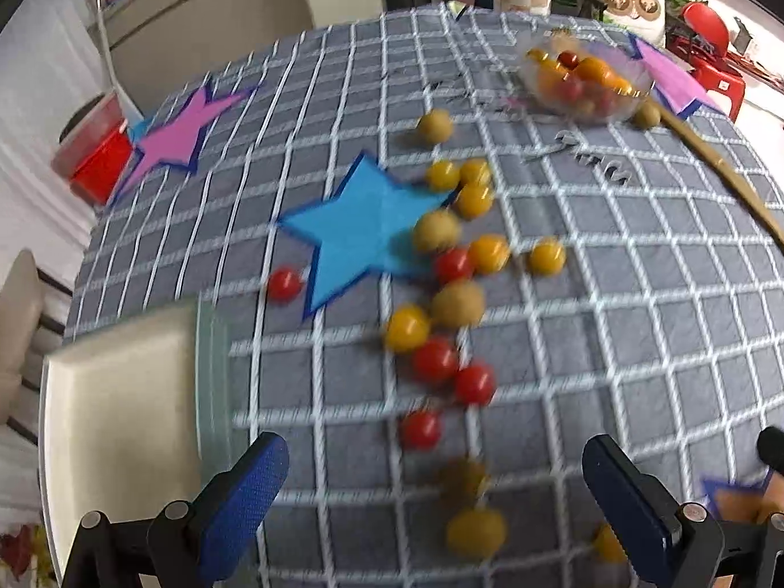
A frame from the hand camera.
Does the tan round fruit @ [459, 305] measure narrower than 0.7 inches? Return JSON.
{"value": false}
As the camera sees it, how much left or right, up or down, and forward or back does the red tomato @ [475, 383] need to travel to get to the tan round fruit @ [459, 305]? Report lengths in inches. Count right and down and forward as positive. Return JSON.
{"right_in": -0.3, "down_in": -1.5, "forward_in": 0.4}
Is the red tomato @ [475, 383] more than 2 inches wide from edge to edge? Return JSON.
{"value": false}
